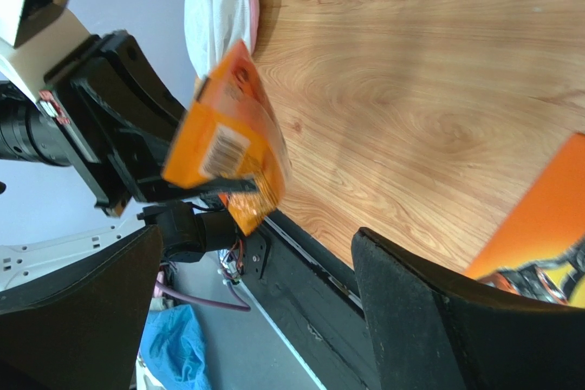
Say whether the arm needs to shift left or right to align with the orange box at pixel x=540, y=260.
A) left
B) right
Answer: B)
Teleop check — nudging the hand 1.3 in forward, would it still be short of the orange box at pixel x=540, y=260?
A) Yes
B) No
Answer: B)
